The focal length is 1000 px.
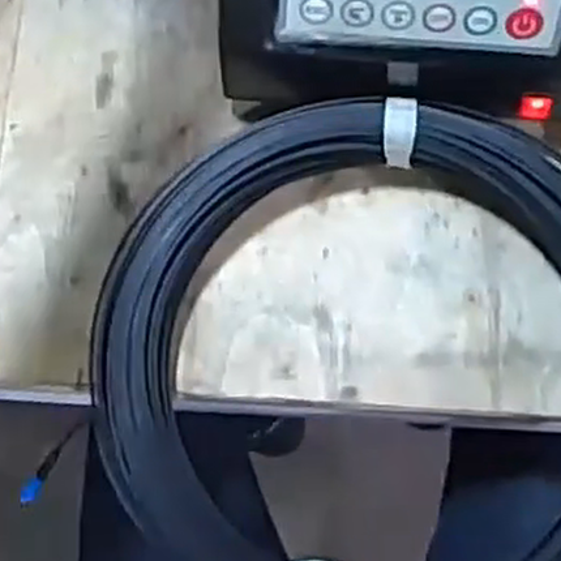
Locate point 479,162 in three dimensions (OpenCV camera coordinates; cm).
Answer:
(11.8, -7.1, 59.5)

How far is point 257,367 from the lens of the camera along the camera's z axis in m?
0.626

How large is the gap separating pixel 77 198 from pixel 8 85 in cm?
9.4

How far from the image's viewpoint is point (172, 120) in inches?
25.73

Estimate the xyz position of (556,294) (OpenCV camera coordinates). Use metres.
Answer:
(0.171, 0.007, 0.630)

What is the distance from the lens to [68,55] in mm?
658

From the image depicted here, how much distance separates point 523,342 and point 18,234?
1.065ft

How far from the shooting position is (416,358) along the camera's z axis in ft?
2.026

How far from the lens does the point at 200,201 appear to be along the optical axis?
22.81 inches

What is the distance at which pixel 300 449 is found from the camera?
132.6 cm

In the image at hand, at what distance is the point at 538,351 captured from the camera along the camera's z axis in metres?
0.628

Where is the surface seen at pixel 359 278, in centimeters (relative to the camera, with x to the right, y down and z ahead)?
(4.9, -0.2, 63.6)

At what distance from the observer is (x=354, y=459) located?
4.273ft

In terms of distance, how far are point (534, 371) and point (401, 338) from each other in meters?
0.084

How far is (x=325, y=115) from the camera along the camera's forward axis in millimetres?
593

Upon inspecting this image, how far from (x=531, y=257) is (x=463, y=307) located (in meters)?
0.053

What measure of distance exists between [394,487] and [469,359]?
692 millimetres

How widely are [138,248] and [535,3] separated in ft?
0.841
